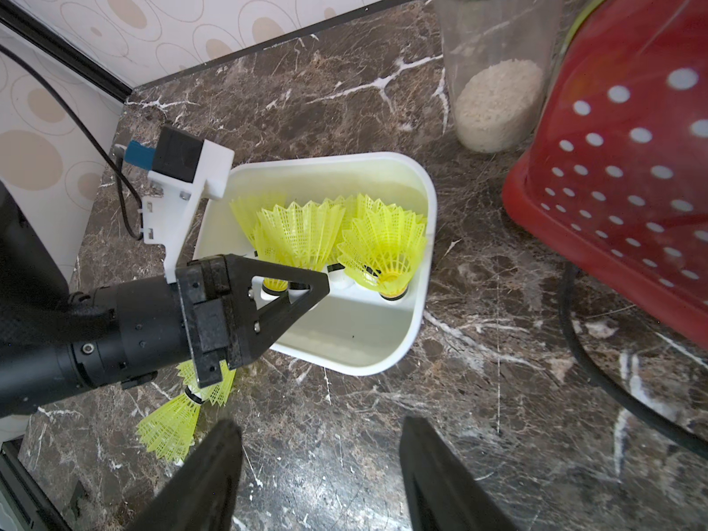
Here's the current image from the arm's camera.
Q: How much should the claw move across and up or down to aim at the red dotted toaster near (656, 184)?
A: Approximately 12.8cm to the right and 6.2cm up.
Q: how far from the box near (402, 349) are the gripper tips right now
A: About 11.6cm from the box near (402, 349).
Q: In this picture, how far from the camera is the red dotted toaster near (656, 184)?
A: I'd say 11.4cm.
